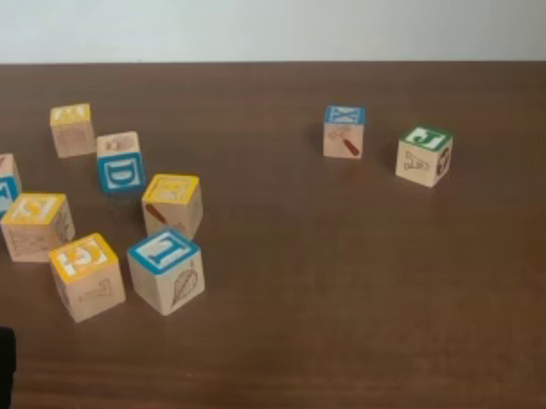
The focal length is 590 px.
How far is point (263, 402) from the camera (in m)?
0.277
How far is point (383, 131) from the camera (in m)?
0.500
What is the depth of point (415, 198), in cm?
41.7
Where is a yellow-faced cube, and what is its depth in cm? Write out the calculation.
Location: (88, 271)
Edges: (74, 241), (102, 311)
Apparent span = sqrt((102 - 74)^2 + (311 - 241)^2) = 75 px
Physical span ≈ 4.2 cm
Depth = focal length * physical span / apparent span = 590 * 4.2 / 75 = 33.0 cm
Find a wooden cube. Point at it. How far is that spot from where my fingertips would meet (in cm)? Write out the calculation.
Where the fingertips would meet: at (279, 342), depth ≈ 9.5 cm
Wooden cube: at (167, 273), depth ≈ 31.2 cm
Forward = object depth - fingertip depth = 31.2 - 9.5 = 21.7 cm
Right of the fingertips ≈ -6.0 cm
Down from the fingertips ≈ 4.3 cm
Total distance = sqrt(forward^2 + right^2 + down^2) = sqrt(21.7^2 + (-6.0)^2 + 4.3^2) = 22.9 cm
